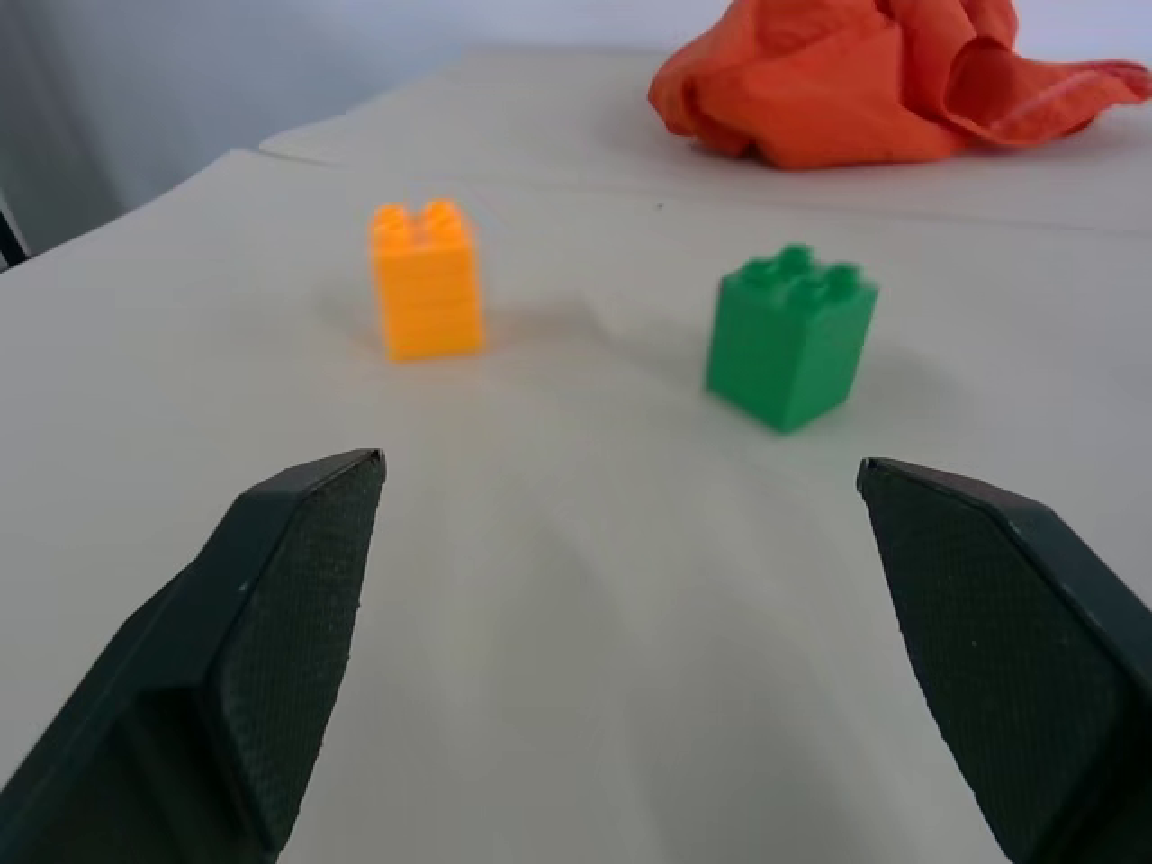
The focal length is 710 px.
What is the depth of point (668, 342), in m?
0.235
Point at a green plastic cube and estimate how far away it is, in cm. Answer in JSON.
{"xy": [794, 315], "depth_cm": 18.5}
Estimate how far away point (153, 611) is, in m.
0.062
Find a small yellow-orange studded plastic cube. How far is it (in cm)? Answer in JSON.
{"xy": [425, 269], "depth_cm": 21.5}
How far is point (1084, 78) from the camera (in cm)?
41.0
